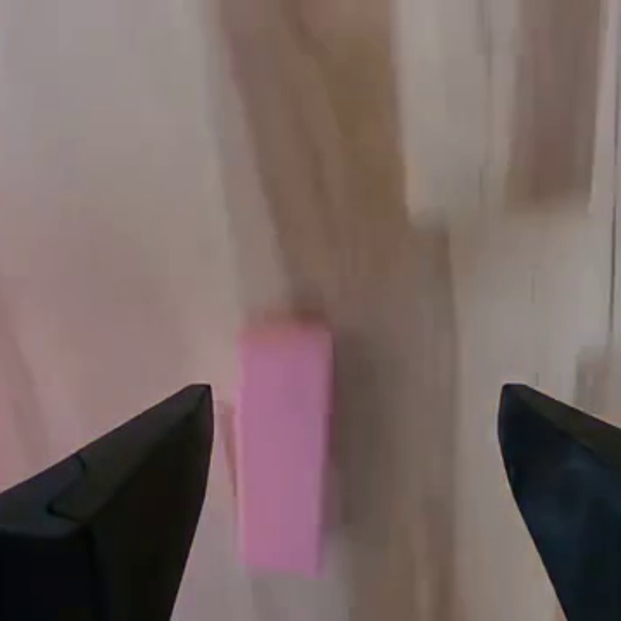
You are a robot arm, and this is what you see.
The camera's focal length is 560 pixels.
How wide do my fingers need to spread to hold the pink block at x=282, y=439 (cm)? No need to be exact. 2
